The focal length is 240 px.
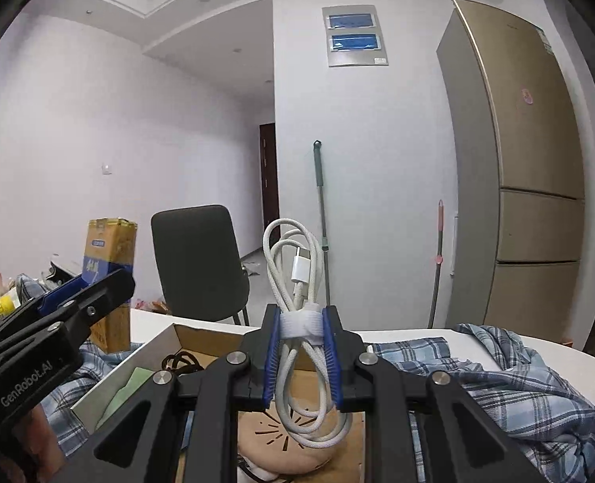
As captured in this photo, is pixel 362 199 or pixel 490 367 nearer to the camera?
pixel 490 367

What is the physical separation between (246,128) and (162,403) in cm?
401.9

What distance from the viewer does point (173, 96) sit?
6.340 feet

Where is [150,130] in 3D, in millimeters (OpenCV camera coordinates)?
(-1317, -1011, 1734)

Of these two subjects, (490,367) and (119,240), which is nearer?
(119,240)

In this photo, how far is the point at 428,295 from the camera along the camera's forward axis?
1182mm

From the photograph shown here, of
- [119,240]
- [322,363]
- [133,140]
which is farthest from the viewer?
[133,140]

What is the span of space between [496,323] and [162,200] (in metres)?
2.52

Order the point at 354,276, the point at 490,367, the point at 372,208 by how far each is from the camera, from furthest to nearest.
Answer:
the point at 354,276 → the point at 372,208 → the point at 490,367

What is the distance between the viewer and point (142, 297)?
69.06 inches

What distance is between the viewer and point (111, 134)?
4.354 ft

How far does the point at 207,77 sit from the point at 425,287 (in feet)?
10.18

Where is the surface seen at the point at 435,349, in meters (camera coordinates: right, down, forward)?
(0.176, 0.137, 0.252)

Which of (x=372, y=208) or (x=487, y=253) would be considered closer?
(x=487, y=253)

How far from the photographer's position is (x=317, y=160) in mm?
1200

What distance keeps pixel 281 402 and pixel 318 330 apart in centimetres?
3.8

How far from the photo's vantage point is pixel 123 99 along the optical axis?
1350 mm

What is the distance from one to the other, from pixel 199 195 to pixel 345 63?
2081 mm

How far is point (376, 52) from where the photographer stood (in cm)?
99.4

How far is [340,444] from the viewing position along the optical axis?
14.4cm

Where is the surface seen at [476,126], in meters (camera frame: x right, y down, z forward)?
(0.709, -0.465, 0.696)

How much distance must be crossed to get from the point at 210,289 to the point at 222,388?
103.2 centimetres

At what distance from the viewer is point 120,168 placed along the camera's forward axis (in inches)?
58.40
